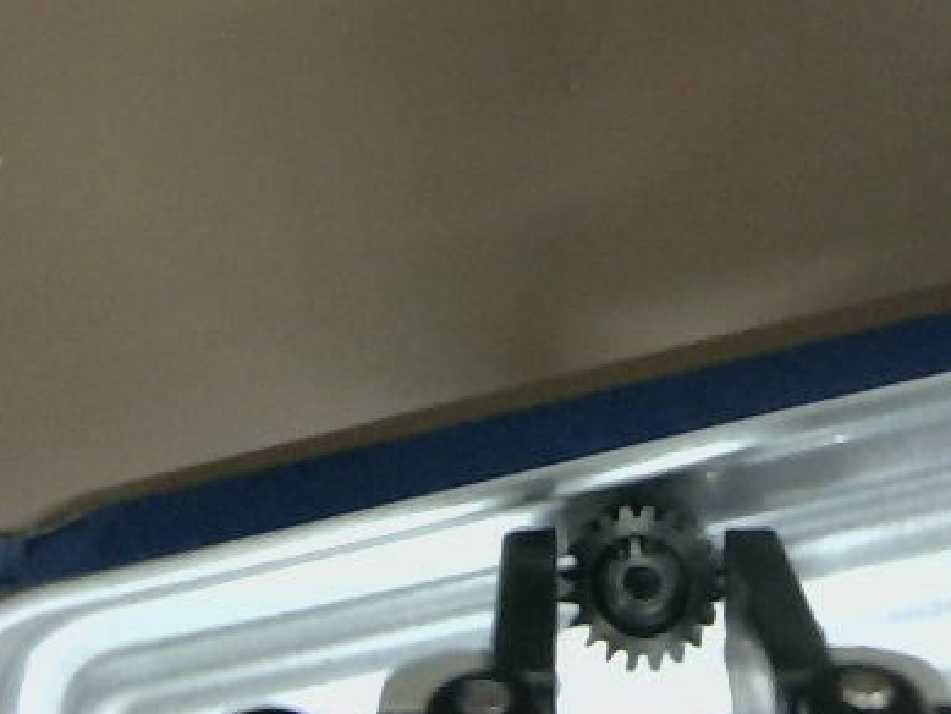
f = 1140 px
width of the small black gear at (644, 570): 1.8 centimetres
